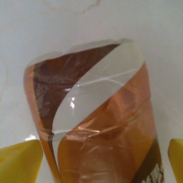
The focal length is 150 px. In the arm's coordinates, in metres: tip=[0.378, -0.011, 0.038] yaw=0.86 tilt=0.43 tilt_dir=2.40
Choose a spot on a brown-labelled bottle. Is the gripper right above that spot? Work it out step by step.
Brown-labelled bottle: pixel (102, 144)
Going straight down, the gripper lands at: (104, 147)
Offset right in the image ≈ -0.001 m
Offset up in the image ≈ 0.016 m
Image right, in the arm's axes = (cos(yaw), sin(yaw)) = (cos(0.86), sin(0.86)) = (0.652, 0.758)
Image up, in the arm's axes = (-sin(yaw), cos(yaw)) = (-0.758, 0.652)
Move = offset right × image right + offset up × image up = -0.001 × (0.652, 0.758) + 0.016 × (-0.758, 0.652) = (-0.013, 0.010) m
Target = tip + move = (0.378, -0.011) + (-0.013, 0.010) = (0.365, -0.001) m
Distance to move = √((-0.013)² + 0.010²) = 0.016 m
Lined up (within 0.02 m)? 0.016 < 0.02, so yes
